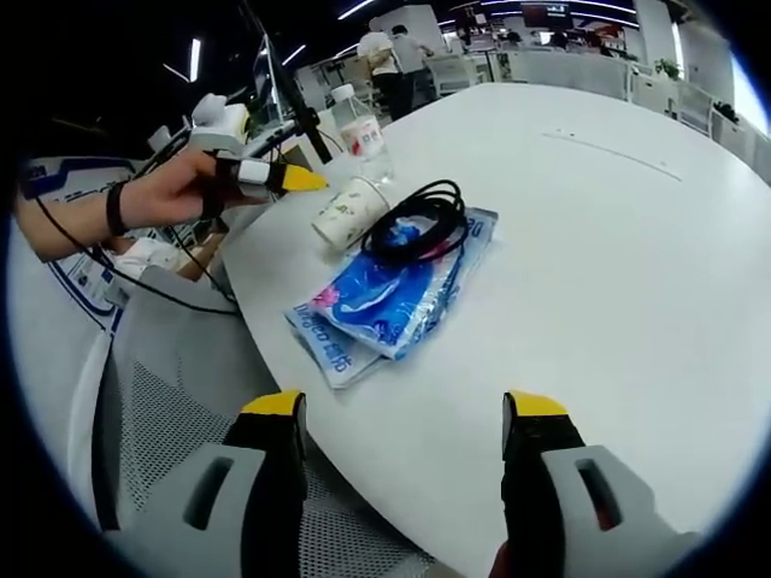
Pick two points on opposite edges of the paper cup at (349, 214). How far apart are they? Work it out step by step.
Actual span ≈ 8.4 cm
Opposite edges: (325, 239), (376, 188)
Span in pixels = sqrt((376 - 325)^2 + (239 - 188)^2) = 72 px
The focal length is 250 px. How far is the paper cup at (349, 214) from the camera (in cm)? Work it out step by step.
Distance from the camera = focal length * actual span / span in pixels = 250 * 8.4 / 72 = 29.2 cm
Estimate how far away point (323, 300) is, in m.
0.237
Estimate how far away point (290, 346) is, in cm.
24.2
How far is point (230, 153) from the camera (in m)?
0.202
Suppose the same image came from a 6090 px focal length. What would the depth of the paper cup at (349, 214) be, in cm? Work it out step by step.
Distance from the camera = focal length * actual span / span in pixels = 6090 * 8.4 / 72 = 710.5 cm
